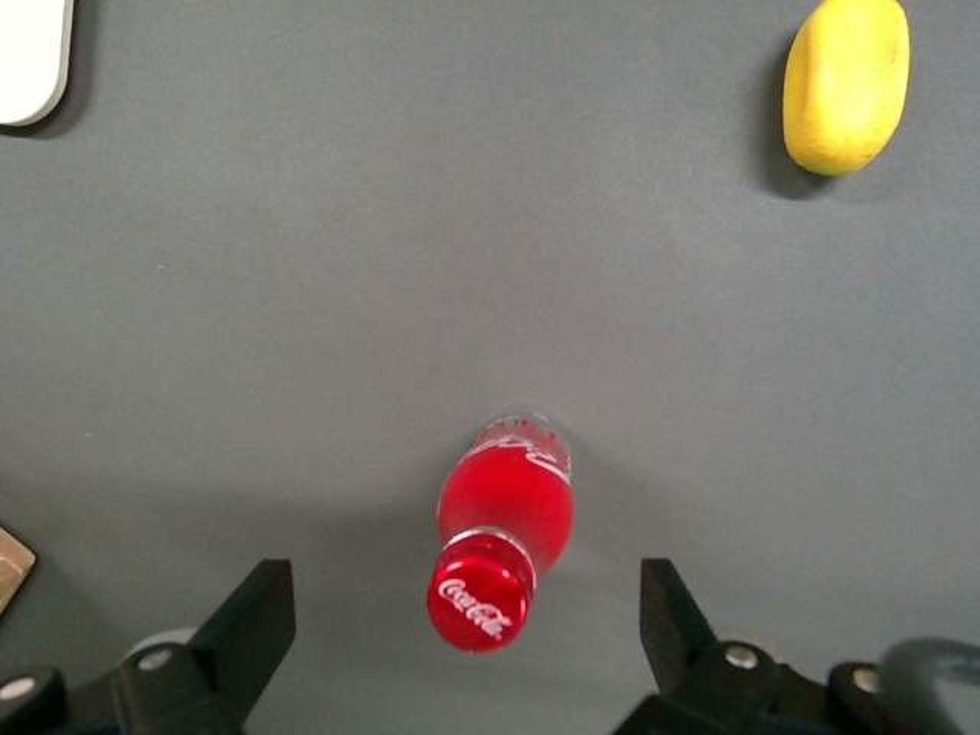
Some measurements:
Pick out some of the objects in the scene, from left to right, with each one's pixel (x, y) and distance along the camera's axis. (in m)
- brown cardboard box: [17, 561]; 0.347 m
- red coca-cola bottle: [506, 509]; 0.184 m
- yellow mango: [846, 81]; 0.261 m

